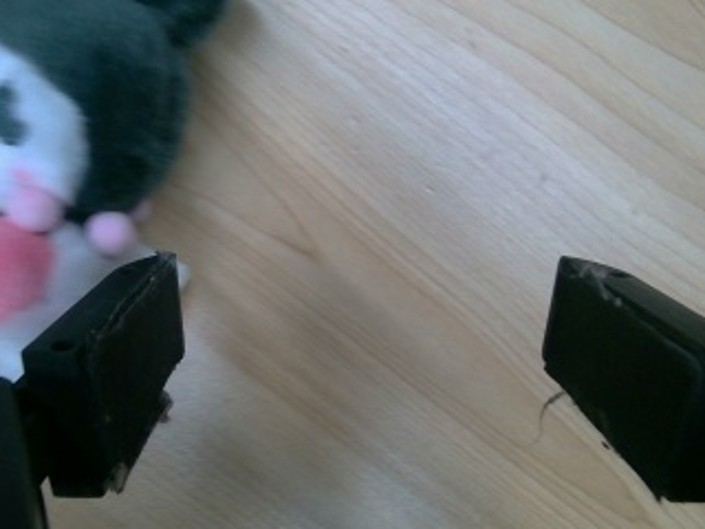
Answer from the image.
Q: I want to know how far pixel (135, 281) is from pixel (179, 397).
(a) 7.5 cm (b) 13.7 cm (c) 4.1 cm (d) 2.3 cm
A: a
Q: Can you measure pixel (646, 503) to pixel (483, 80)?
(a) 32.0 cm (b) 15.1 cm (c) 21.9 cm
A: b
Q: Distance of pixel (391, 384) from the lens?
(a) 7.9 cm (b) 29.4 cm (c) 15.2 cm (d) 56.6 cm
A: c
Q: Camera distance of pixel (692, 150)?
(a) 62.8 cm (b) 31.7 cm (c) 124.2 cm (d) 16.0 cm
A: d
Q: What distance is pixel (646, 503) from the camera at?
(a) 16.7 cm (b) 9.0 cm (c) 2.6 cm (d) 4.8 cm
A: a
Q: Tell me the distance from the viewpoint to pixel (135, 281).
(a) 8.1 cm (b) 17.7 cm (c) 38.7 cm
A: a
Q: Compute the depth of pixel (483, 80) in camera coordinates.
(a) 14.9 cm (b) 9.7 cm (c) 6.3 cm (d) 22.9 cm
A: a
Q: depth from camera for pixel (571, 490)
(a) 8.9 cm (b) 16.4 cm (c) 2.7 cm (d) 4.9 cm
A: b
